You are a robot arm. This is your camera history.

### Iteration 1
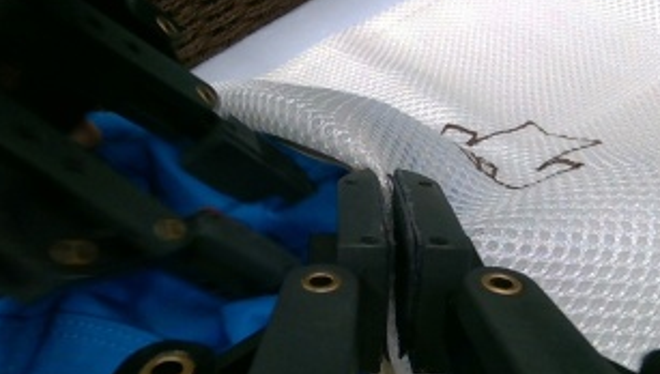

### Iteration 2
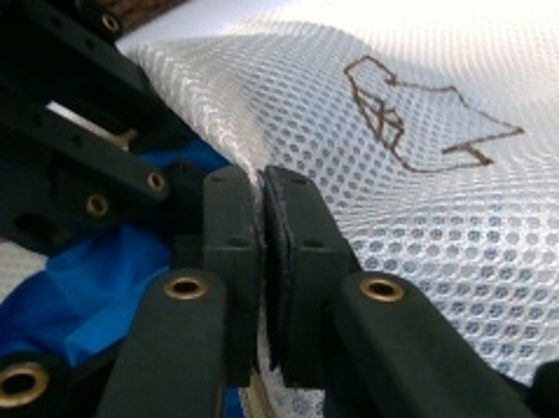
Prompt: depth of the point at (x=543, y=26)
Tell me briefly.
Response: The point at (x=543, y=26) is at a depth of 29.6 cm.

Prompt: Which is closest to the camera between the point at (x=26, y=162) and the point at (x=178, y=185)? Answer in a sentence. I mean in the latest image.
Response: Of the point at (x=26, y=162) and the point at (x=178, y=185), the camera is closer to the point at (x=26, y=162).

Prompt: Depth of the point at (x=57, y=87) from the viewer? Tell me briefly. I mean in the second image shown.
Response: The point at (x=57, y=87) sits 13.4 cm from the camera.

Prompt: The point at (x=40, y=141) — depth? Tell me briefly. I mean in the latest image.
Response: The point at (x=40, y=141) is at a depth of 9.6 cm.

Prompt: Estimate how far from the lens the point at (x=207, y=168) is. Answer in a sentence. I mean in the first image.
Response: The range from the camera to the point at (x=207, y=168) is 13.7 cm.

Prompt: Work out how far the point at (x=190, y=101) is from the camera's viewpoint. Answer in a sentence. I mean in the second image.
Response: From the lens, the point at (x=190, y=101) is about 13.7 cm away.

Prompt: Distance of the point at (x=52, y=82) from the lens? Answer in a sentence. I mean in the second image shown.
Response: The point at (x=52, y=82) has a depth from the camera of 13.2 cm.

